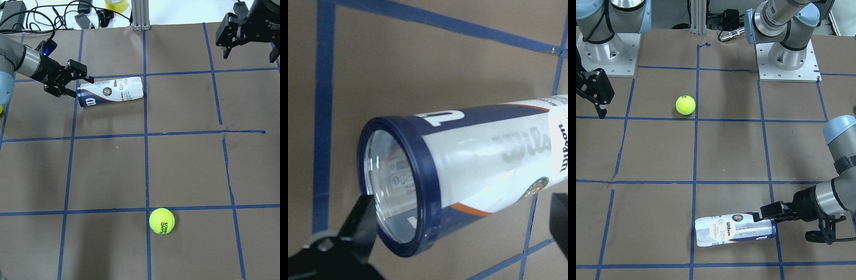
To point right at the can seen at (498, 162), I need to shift 21 millimetres right and 19 millimetres up.
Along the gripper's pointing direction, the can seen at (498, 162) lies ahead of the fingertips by 11 millimetres.
